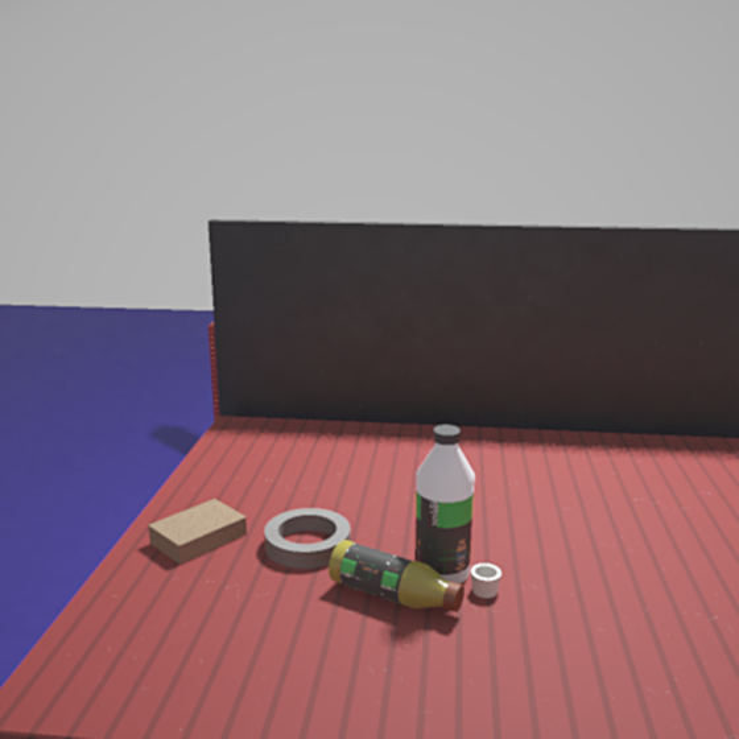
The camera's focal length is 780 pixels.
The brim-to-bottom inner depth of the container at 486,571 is 2.2 cm.
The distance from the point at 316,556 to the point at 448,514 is 17.9 cm.
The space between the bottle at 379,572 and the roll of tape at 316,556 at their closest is 2.5 cm.
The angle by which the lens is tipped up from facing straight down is 72°.
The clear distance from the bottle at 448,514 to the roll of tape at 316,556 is 9.0 cm.
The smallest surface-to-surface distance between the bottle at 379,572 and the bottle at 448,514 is 1.9 cm.
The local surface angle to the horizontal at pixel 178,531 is 0°.
